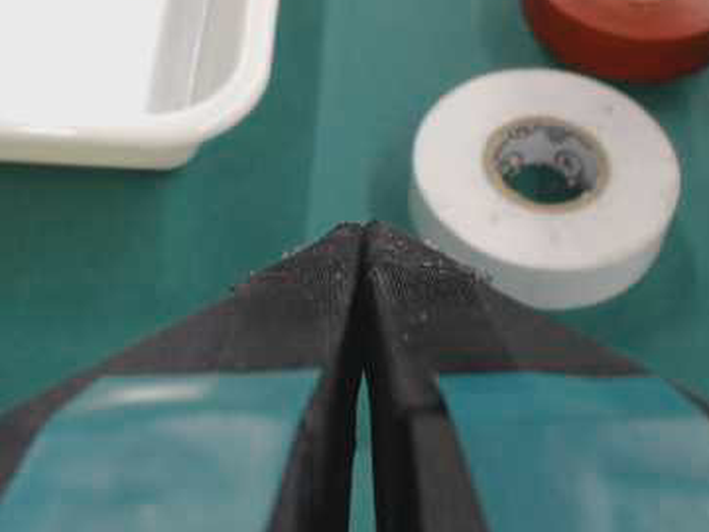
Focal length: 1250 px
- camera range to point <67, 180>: 33.9 cm
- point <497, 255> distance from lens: 31.2 cm
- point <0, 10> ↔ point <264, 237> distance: 12.0 cm
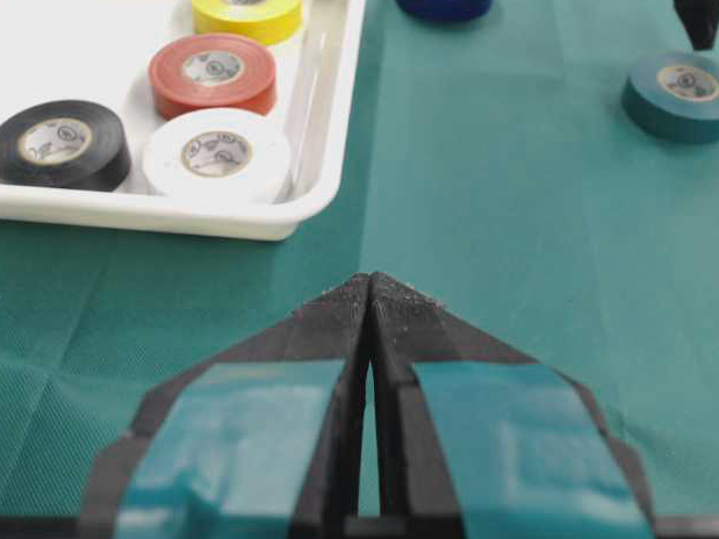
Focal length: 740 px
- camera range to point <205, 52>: 39.2 cm
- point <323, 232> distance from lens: 34.0 cm
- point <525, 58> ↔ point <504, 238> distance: 16.1 cm
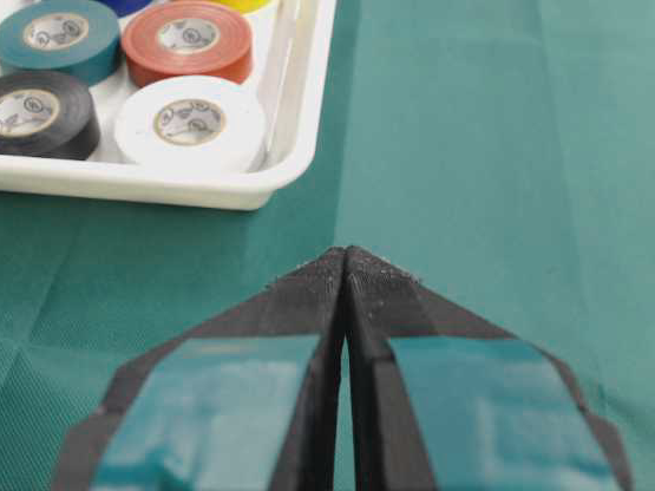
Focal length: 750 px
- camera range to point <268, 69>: 40.7 cm
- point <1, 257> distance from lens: 31.1 cm
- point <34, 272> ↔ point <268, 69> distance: 17.0 cm
